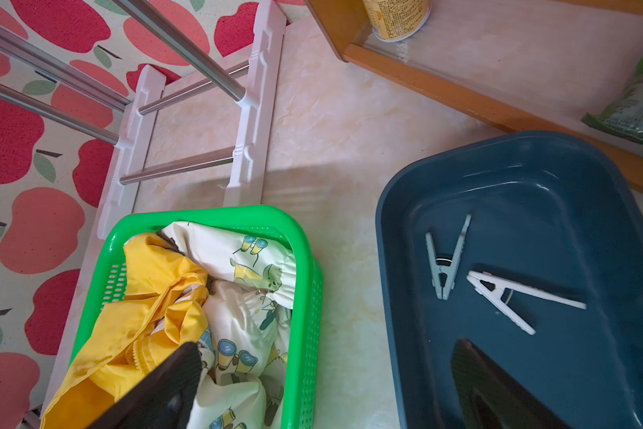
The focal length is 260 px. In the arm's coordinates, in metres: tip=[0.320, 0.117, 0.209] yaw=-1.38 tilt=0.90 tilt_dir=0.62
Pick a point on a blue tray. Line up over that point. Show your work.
Blue tray: pixel (556, 175)
Going straight down, the gripper lands at: (411, 326)
Error right in the picture ≈ 0.129 m
Error up in the picture ≈ 0.115 m
Picture right, in the arm's axes = (cos(yaw), sin(yaw)) = (cos(-1.38), sin(-1.38)) = (0.190, -0.982)
Picture up, in the arm's axes = (-sin(yaw), cos(yaw)) = (0.982, 0.190)
Move = error right × picture right + error up × picture up = 0.129 × (0.190, -0.982) + 0.115 × (0.982, 0.190) = (0.137, -0.105) m
Goal = tip + move = (0.320, 0.117) + (0.137, -0.105) = (0.457, 0.012) m
Length of the move = √(0.137² + (-0.105)²) = 0.173 m
Lined up to begin with (within 0.02 m)? 0.173 ≥ 0.02, so no
